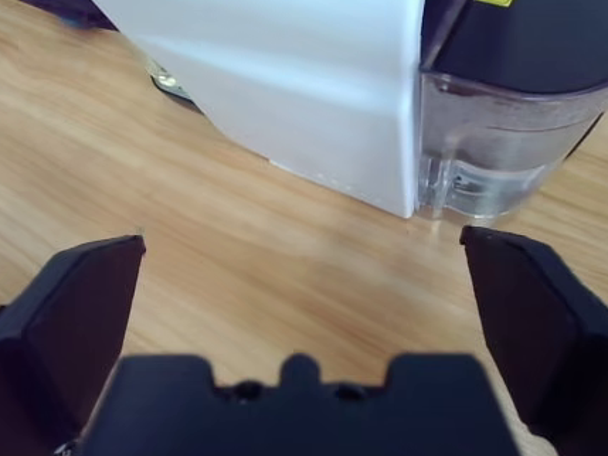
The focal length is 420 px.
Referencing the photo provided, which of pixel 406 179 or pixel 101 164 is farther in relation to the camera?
pixel 101 164

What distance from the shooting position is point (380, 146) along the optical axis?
8.50 inches

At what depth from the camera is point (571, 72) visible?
14.1cm

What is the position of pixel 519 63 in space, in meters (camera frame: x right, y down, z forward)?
(0.073, -0.056, 0.146)

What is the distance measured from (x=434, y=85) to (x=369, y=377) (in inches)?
7.93

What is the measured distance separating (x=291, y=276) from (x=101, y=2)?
20.6 cm

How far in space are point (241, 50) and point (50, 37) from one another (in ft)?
1.240

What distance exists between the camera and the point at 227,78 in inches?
9.30

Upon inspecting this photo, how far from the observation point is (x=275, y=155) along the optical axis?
33.0 centimetres

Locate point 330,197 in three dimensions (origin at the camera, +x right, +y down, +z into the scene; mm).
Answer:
(21, -24, 331)

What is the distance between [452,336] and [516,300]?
20.3 cm

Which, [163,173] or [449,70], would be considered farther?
[163,173]

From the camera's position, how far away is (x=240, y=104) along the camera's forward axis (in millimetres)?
266

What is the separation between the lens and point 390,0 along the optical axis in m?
0.138

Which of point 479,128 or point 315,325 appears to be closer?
point 479,128

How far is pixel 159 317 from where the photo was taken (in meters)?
0.339

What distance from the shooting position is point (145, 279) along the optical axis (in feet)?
1.157

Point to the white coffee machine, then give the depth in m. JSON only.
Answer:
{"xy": [250, 27], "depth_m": 0.185}
